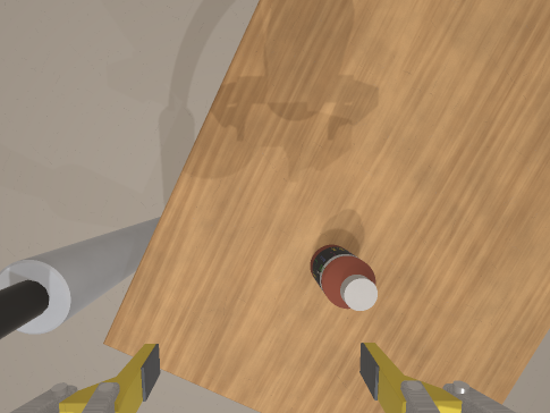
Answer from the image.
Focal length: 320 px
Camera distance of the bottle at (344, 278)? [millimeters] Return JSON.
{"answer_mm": 295}

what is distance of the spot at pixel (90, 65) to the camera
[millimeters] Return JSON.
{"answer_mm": 1036}

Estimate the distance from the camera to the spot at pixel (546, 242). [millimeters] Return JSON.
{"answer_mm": 407}

